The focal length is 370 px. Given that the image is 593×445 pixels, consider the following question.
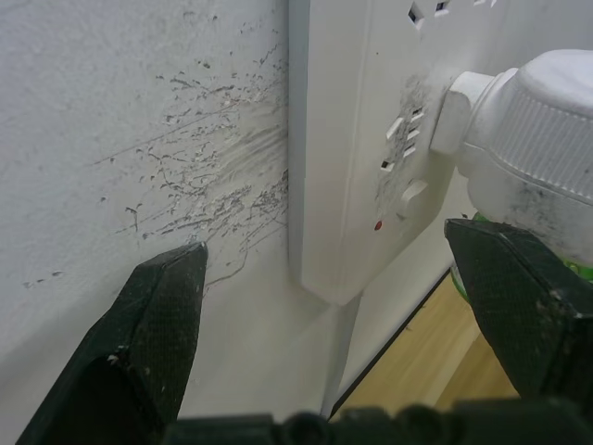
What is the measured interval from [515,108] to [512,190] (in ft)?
0.072

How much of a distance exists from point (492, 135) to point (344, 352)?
0.195 metres

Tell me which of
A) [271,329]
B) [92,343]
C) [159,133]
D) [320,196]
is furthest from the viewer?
[271,329]

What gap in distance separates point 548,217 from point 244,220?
8.5cm

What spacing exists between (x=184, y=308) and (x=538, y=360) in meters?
0.076

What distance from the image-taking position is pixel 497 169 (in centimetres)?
10.5

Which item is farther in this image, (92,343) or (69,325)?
(69,325)

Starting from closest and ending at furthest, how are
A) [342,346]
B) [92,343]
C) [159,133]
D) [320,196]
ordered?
[92,343]
[159,133]
[320,196]
[342,346]

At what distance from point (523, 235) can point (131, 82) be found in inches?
3.54

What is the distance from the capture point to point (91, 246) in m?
0.084

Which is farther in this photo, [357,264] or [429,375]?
[429,375]

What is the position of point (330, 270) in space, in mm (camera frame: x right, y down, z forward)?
(12, 18, 130)

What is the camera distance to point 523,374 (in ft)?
0.229

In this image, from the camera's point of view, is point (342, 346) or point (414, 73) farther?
point (342, 346)

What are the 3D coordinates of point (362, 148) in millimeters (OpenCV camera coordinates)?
(18, -20, 101)

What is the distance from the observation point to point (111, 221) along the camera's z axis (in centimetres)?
8.5

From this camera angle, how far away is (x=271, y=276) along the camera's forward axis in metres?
0.142

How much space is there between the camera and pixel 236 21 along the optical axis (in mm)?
85

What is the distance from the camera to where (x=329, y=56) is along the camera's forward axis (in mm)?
88

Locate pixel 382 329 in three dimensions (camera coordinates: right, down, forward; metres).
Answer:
(0.072, 0.094, 0.310)

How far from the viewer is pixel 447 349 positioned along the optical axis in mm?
338

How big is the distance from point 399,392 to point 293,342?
0.174 m

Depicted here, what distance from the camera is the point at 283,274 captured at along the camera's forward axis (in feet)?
0.483
